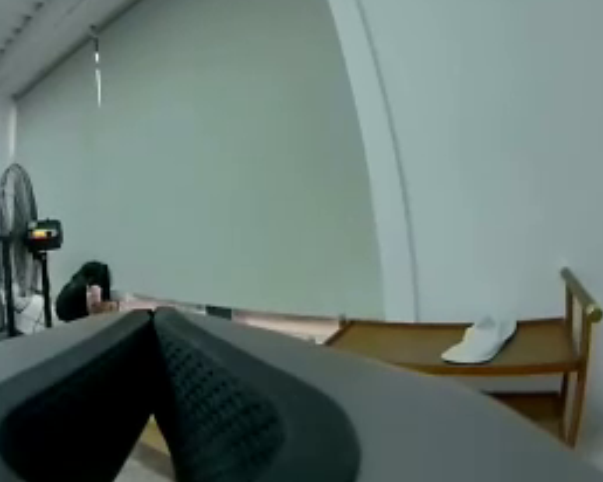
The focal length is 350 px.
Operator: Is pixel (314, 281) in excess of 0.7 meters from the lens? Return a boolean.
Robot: true
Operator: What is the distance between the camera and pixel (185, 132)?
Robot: 1.6 meters
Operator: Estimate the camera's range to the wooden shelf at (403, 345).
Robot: 0.9 meters
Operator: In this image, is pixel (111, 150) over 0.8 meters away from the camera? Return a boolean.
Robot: true
